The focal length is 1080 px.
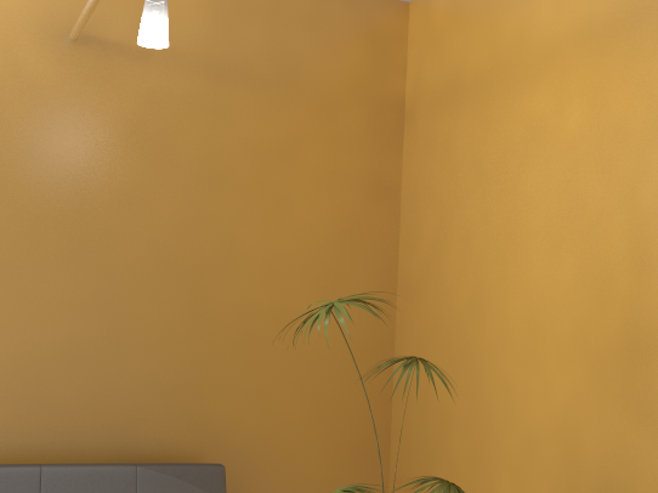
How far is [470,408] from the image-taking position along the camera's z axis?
7.44 metres

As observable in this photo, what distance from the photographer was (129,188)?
8043 millimetres

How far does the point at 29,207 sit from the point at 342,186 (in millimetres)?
2401

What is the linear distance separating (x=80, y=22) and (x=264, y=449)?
3419 mm

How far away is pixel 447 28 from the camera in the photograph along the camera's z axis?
8209 mm

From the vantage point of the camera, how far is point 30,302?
7.76m

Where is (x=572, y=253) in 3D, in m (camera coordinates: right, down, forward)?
(1.45, 0.04, 6.38)

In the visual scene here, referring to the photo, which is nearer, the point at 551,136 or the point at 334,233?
the point at 551,136

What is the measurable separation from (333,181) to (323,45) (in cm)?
111

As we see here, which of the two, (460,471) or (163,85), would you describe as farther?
(163,85)

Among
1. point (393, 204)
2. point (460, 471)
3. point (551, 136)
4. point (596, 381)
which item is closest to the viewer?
point (596, 381)

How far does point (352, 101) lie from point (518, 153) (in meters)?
2.05

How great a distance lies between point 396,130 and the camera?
8.83 m

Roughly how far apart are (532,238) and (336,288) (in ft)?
7.14

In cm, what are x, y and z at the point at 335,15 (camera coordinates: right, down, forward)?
(5, -189, 870)

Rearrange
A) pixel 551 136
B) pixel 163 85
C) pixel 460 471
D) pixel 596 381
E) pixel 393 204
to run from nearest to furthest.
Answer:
pixel 596 381 → pixel 551 136 → pixel 460 471 → pixel 163 85 → pixel 393 204

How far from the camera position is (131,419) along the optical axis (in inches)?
313

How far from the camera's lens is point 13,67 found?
307 inches

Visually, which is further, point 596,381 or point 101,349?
point 101,349

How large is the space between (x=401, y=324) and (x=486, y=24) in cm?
250

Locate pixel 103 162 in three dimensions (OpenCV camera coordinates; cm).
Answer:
(-165, -62, 799)

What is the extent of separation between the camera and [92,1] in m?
6.94

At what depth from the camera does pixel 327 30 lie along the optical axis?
8.66m
